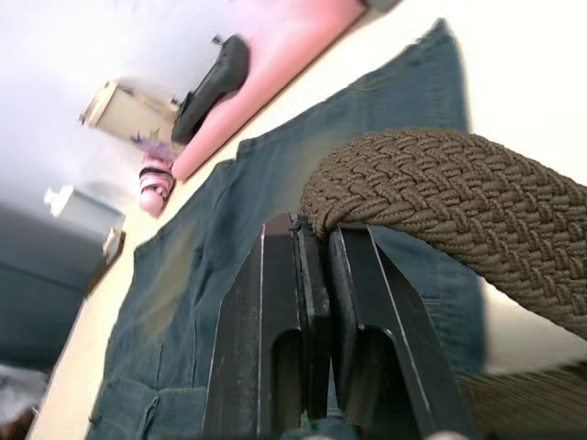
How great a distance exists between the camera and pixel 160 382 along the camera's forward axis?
362 millimetres

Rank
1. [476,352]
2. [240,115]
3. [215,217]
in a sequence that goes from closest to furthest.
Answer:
[476,352] < [215,217] < [240,115]

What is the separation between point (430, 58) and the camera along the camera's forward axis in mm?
268

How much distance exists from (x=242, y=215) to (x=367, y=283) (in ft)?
1.084

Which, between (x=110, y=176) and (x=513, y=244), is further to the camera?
(x=110, y=176)

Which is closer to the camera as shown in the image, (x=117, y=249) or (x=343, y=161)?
(x=343, y=161)

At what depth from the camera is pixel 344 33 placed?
0.420 m

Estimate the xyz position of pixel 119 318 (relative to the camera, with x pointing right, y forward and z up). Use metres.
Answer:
(-0.267, 0.557, -0.161)

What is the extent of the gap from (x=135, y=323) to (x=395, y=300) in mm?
515

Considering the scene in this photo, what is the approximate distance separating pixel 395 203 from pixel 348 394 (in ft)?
0.120

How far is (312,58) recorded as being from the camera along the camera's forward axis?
1.474ft

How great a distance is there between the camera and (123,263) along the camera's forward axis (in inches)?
28.56

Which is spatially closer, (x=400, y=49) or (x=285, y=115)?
(x=400, y=49)

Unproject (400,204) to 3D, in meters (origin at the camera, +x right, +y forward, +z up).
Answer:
(0.021, 0.070, 0.002)

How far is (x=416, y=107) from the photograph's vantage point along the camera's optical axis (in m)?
0.256

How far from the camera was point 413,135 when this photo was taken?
0.076 meters

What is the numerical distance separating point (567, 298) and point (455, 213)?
0.089 feet

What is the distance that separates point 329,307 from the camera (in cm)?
6.3

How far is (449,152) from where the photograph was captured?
72mm

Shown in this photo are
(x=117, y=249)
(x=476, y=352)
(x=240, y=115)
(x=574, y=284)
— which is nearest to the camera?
(x=574, y=284)

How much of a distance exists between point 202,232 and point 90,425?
27.9 cm

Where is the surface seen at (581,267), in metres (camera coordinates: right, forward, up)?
(0.055, 0.066, -0.010)
